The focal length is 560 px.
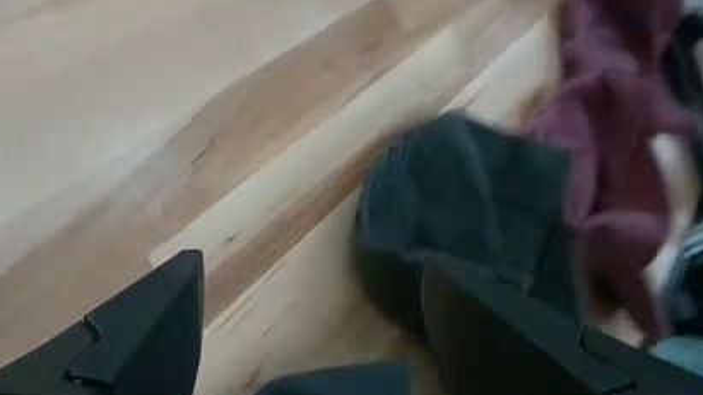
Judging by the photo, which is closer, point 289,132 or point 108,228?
point 108,228

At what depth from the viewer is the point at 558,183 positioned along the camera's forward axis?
39.7 centimetres

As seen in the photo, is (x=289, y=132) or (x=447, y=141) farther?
(x=447, y=141)

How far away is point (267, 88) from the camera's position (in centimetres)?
29.1

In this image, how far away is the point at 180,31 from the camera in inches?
10.12

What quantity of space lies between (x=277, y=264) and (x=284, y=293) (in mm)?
16

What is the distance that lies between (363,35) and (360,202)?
107mm

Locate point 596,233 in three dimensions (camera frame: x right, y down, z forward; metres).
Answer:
(0.166, 0.024, 0.404)

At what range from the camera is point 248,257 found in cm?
27.4

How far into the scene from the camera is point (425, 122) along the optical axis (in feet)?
1.191

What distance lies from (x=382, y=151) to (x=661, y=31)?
0.418 metres

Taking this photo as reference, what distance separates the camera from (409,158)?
344 millimetres

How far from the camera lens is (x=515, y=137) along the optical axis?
400 millimetres

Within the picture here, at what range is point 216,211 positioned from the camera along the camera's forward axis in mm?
263

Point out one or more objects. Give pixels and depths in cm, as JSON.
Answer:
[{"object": "grey caps", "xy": [462, 207], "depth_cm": 35.7}]

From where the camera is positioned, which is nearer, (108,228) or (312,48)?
(108,228)

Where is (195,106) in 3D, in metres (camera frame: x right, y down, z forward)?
(-0.075, -0.044, 0.259)

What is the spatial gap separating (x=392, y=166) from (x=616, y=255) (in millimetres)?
192
